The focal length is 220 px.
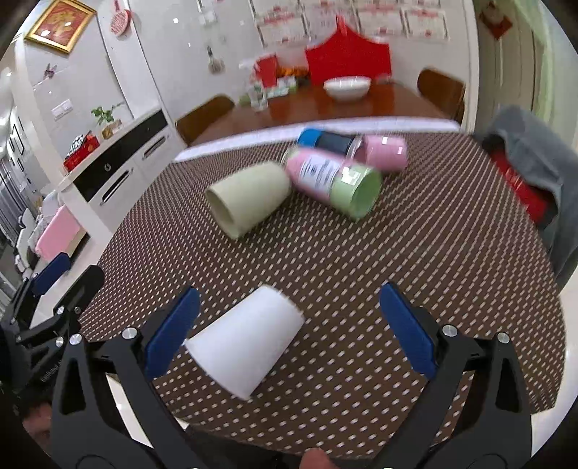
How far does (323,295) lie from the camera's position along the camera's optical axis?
8.65 inches

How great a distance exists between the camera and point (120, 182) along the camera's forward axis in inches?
39.50

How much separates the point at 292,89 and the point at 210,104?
403mm

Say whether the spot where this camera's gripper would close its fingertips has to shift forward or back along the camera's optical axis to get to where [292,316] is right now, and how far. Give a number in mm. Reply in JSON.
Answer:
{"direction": "forward", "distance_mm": 41}

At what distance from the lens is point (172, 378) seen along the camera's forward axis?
0.174 metres

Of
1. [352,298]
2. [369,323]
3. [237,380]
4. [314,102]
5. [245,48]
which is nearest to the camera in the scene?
[237,380]

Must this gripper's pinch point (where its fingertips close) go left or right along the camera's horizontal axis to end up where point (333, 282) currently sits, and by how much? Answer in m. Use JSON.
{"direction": "right", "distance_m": 0.044}

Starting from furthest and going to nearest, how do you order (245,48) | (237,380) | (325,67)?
(245,48) > (325,67) > (237,380)

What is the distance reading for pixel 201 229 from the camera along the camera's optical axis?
34.1cm

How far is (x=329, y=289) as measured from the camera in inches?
8.80

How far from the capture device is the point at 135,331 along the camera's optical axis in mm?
63

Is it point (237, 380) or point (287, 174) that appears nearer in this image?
point (237, 380)

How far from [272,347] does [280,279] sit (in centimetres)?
10.0

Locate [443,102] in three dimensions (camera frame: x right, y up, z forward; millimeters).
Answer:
(623, 492, 650)

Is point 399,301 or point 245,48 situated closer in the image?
point 399,301

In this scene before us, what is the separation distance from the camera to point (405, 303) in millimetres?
84

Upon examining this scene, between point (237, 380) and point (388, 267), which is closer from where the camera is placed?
point (237, 380)

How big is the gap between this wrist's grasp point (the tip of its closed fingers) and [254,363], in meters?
0.074

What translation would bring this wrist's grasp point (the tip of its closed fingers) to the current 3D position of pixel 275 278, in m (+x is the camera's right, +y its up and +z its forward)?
(-0.019, -0.027, 0.119)

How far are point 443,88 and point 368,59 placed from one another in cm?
37.8

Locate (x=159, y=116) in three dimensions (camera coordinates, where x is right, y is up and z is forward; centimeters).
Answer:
(-94.4, 76.6, 127.5)

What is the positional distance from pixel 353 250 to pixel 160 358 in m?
0.223

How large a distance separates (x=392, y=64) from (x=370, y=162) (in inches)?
43.45

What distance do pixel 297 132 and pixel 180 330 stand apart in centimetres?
52.0

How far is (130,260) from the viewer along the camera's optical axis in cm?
33.0

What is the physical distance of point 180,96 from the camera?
1.228 metres

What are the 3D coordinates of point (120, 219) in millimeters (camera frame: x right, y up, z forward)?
(-975, 20, 1009)
